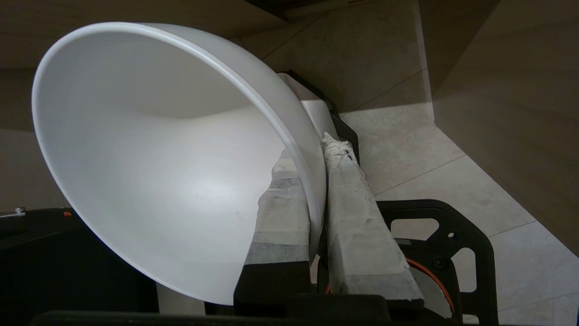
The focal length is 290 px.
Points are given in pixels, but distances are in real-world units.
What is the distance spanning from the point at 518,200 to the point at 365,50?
63.9 cm

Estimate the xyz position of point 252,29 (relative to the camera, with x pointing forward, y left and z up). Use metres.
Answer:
(0.888, 0.122, 0.414)

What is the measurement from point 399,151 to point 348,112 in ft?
0.761

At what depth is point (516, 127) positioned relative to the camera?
0.495m

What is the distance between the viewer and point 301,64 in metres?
1.021

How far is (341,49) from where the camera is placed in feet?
3.214

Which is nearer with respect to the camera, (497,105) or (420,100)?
(497,105)

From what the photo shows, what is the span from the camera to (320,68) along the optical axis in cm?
101.4

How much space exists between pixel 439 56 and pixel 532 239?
0.761 metres

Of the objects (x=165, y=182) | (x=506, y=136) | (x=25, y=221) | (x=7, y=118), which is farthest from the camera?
(x=7, y=118)

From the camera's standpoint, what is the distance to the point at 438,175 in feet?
3.418

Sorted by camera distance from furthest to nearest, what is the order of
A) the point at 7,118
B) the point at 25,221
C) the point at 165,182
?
the point at 7,118 > the point at 25,221 > the point at 165,182

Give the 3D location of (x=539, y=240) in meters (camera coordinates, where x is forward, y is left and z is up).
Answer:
(1.017, -0.876, -0.269)

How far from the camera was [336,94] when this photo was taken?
1031mm

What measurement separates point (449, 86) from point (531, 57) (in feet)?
1.218

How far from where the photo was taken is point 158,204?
211 millimetres

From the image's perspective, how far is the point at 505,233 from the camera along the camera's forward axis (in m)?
1.035

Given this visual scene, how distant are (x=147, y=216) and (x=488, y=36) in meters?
0.603

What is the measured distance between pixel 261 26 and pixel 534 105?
27.87 inches

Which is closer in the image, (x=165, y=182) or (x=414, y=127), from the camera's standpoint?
(x=165, y=182)

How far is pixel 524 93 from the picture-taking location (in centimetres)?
44.4

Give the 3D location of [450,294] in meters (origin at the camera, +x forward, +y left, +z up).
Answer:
(0.260, -0.143, -0.117)
